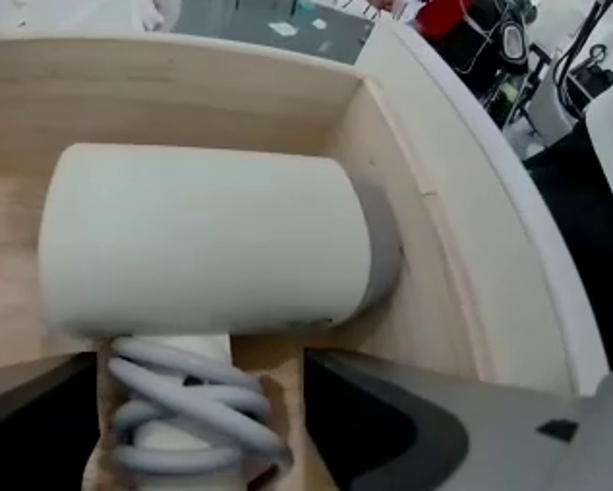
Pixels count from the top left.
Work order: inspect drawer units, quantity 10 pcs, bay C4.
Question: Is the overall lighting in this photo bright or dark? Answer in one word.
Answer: Bright

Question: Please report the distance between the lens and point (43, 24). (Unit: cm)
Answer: ~12.4 cm

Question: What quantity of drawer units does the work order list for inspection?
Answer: The work order lists 10 pcs.

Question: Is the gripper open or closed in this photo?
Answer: It is open.

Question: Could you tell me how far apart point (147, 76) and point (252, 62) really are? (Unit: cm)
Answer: ~4.8 cm

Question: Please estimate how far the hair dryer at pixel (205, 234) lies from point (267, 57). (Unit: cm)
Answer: ~9.4 cm

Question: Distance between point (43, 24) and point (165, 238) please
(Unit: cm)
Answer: ~23.8 cm

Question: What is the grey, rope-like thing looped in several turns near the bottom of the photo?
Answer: It looks like a grey cord wound into a coil.

